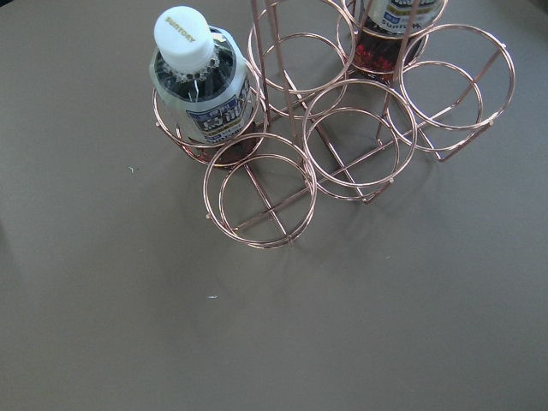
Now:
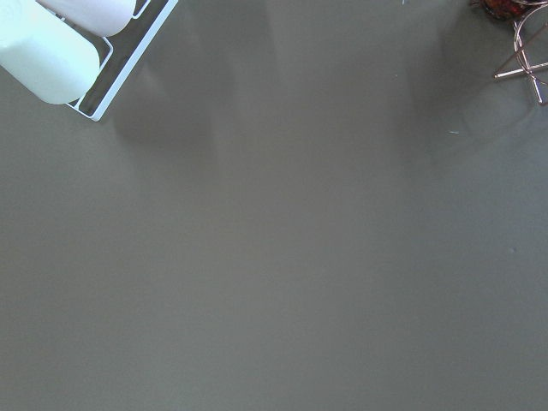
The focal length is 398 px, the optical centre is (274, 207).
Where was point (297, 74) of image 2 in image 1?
[41, 274]
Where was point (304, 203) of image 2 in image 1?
out of view
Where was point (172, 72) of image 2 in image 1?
out of view
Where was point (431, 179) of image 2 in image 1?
[201, 354]
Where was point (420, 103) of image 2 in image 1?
[172, 273]
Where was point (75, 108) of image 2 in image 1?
out of view
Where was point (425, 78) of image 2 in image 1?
[171, 245]
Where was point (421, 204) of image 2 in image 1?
[196, 385]
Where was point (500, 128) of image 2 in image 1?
[257, 279]
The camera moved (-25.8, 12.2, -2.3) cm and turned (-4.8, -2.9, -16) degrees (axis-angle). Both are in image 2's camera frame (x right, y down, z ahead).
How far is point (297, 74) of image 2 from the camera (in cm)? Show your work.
In image 1: (41, 274)
Lens distortion: small
Without the rotation = (41, 274) rotated by (4.8, 2.9, 16) degrees = (63, 177)
Shift in x = 63 - 297 = -234 px
Pixels from centre = 63 - 274 = -211 px
Depth = (focal length * move right - pixels from centre * move ahead) / shift = (398 * (-25.8) - (-211) * (-2.3)) / (-234) = (-10268.4 - 485.3) / (-234) = -10753.7 / (-234) = 46.0 cm
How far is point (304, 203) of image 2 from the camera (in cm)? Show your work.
In image 1: out of view, so can't triangulate
Depth ~ 44.5 cm
